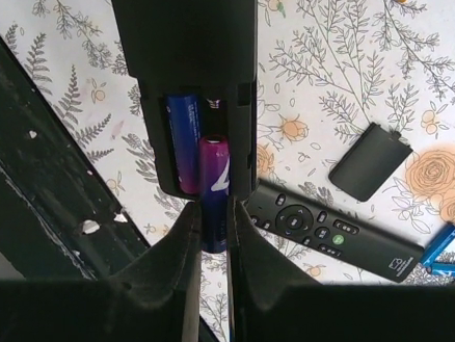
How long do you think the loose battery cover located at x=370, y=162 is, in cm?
roughly 6.0 cm

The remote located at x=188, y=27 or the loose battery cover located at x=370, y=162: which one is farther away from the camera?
the loose battery cover

